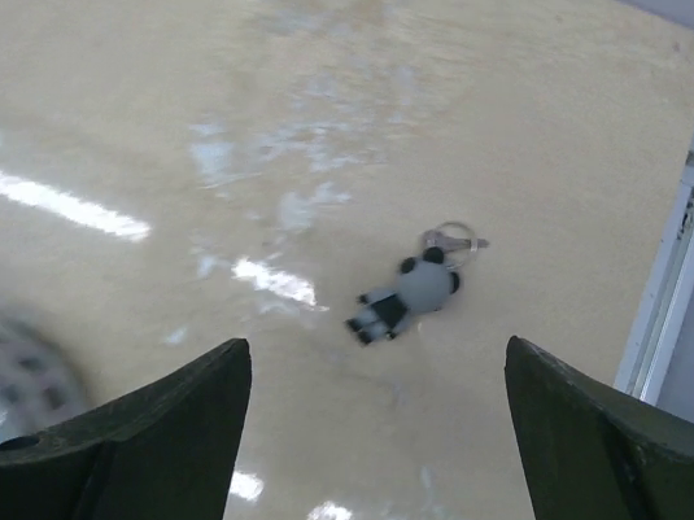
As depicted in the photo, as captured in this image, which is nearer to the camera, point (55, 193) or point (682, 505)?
point (682, 505)

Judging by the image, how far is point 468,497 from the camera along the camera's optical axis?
249mm

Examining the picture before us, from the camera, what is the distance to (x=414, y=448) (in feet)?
0.824

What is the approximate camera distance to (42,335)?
254 millimetres

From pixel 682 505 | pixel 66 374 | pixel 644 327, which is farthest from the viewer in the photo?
pixel 644 327

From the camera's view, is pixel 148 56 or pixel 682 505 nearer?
pixel 682 505

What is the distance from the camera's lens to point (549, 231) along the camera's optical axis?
26.0cm

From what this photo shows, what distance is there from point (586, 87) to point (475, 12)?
71mm

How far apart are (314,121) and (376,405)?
14.6 cm

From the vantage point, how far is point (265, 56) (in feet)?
0.869

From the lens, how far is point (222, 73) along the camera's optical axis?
264 millimetres

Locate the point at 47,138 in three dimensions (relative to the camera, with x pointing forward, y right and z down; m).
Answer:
(0.261, -0.146, -0.059)

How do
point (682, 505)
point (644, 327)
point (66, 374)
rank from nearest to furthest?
1. point (682, 505)
2. point (66, 374)
3. point (644, 327)

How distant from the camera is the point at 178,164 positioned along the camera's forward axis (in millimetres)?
261

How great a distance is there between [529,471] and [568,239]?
0.170m

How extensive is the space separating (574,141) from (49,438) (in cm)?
26.3

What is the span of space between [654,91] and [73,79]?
0.981 feet

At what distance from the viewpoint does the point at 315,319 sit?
25.5cm

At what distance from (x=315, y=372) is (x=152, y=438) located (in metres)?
0.169

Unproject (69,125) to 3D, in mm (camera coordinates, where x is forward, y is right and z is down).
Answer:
(262, -136, -66)

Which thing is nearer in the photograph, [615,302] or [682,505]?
[682,505]

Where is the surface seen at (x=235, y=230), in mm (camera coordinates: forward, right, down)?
(258, -55, -14)

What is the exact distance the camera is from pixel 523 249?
259 mm
